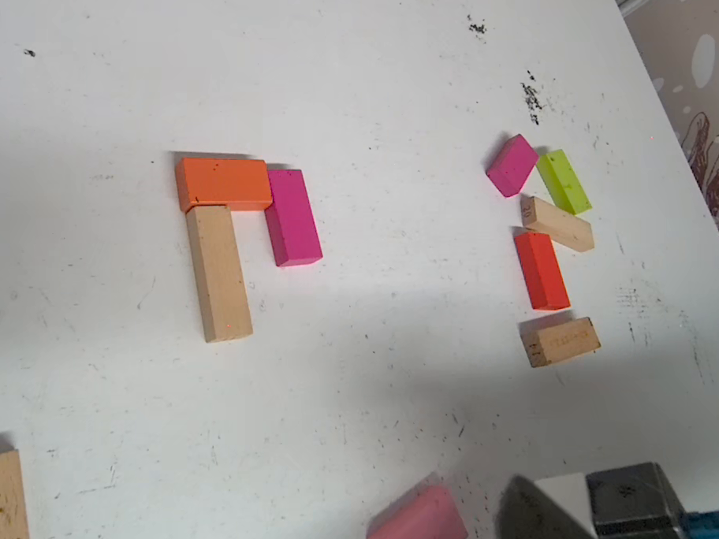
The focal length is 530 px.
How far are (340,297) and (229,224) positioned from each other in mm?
95

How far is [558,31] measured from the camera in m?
0.694

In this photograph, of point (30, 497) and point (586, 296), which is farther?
point (586, 296)

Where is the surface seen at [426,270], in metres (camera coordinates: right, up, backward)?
(0.046, 0.001, -0.432)

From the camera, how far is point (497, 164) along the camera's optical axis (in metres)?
0.515

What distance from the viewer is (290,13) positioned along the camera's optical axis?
16.64 inches

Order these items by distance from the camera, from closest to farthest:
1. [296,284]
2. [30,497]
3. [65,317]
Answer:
1. [30,497]
2. [65,317]
3. [296,284]

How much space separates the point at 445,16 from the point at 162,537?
50.6cm

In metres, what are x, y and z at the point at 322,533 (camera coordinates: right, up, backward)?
(-0.024, -0.137, -0.319)

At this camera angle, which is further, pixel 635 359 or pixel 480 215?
pixel 635 359

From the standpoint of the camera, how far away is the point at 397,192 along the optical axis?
1.436 ft

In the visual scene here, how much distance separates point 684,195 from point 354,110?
0.488 meters

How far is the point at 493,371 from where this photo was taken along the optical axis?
1.455 feet

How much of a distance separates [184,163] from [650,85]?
0.708m

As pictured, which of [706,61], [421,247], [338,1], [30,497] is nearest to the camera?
[30,497]

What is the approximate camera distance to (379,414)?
366mm

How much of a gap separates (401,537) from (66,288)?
0.230m

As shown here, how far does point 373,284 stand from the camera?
394 millimetres

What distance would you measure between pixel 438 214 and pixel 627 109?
402mm

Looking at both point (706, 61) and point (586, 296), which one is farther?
point (706, 61)

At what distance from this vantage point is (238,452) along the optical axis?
0.982 ft

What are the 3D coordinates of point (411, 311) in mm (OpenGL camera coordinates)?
(33, -26, -410)

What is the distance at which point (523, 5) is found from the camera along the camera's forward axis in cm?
66.6
